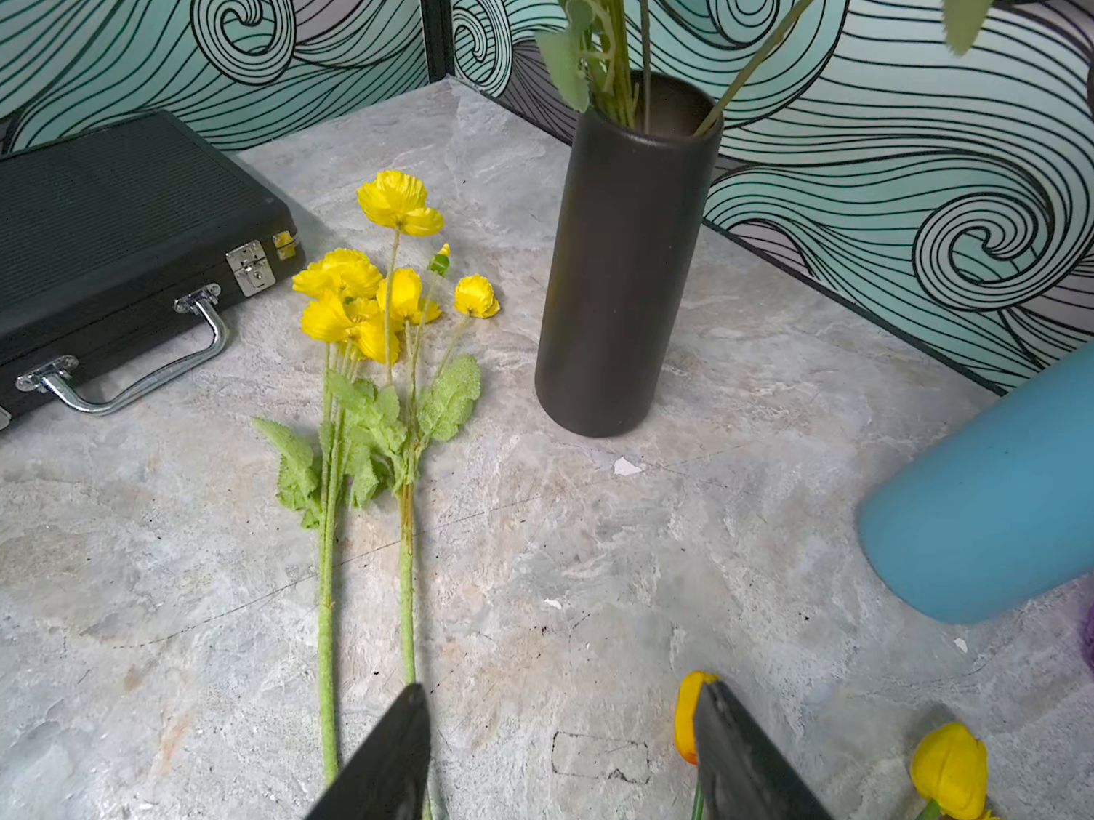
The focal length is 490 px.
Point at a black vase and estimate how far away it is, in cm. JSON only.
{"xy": [640, 177], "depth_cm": 24.1}
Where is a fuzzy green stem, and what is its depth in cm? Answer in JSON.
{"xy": [930, 813], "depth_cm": 26.7}
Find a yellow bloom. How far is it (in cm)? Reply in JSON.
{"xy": [392, 198], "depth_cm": 40.1}
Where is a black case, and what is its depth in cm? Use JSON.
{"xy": [29, 262], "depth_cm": 34.3}
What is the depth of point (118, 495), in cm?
32.8
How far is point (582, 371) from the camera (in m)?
0.34
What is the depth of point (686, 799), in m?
0.27
